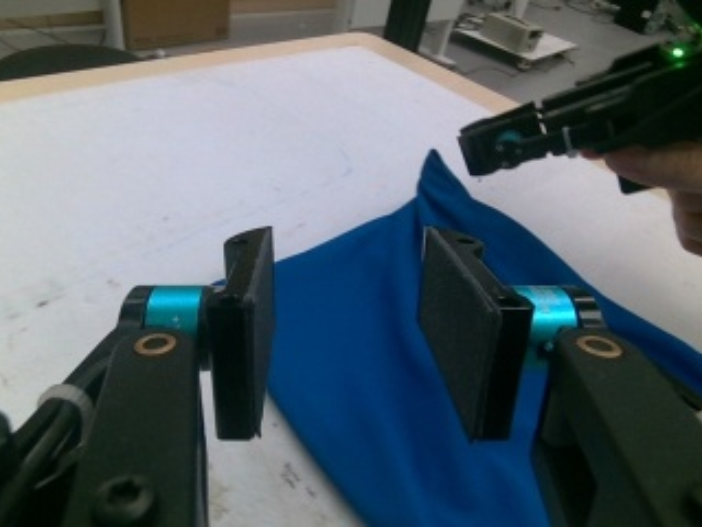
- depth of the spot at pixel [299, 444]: 18.6 cm
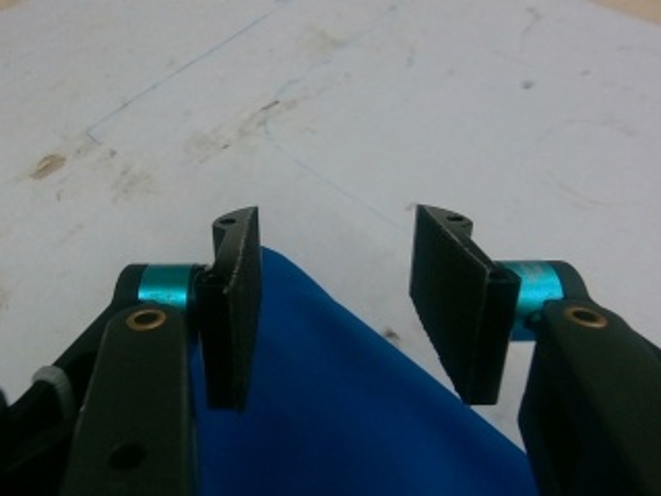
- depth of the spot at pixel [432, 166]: 20.0 cm
